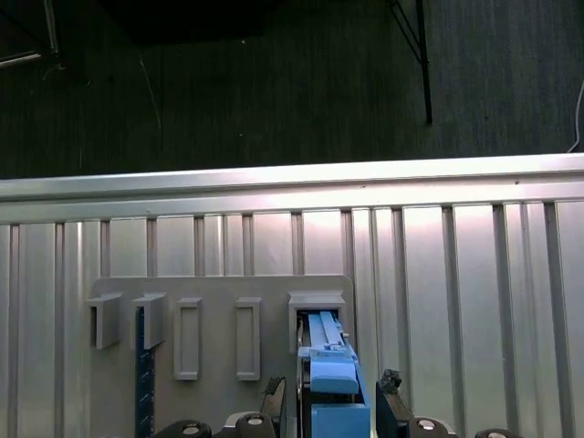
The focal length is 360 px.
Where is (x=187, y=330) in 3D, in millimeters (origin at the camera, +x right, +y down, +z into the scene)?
(-78, 81, 271)

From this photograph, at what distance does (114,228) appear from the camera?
287mm

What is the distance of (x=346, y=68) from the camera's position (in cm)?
109.3

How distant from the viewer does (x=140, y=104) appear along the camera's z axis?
1.12 metres

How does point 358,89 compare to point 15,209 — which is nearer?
point 15,209

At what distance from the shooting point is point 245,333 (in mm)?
269

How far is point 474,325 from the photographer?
0.28m

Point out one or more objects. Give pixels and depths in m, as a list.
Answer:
- disk [330, 382]: 0.128 m

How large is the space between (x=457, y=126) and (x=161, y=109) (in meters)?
0.90

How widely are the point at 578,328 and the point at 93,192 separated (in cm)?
39.5

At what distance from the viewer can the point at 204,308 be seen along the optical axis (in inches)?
10.84

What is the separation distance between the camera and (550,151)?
106.9cm

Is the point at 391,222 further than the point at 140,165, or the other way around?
the point at 140,165

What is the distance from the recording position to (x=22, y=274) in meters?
0.29

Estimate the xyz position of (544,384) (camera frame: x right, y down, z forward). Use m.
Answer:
(0.195, 0.125, 0.276)

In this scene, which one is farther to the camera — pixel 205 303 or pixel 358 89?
pixel 358 89

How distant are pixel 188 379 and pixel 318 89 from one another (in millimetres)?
990

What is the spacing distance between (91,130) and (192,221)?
40.96 inches
